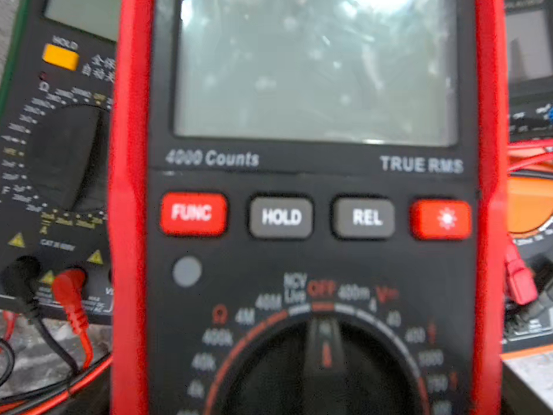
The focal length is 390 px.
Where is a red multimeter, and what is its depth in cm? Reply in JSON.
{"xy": [308, 189], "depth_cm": 7.0}
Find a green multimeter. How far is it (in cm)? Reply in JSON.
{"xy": [38, 193], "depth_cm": 16.6}
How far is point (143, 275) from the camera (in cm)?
6.5
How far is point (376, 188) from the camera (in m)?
0.071
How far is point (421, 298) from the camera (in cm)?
6.9
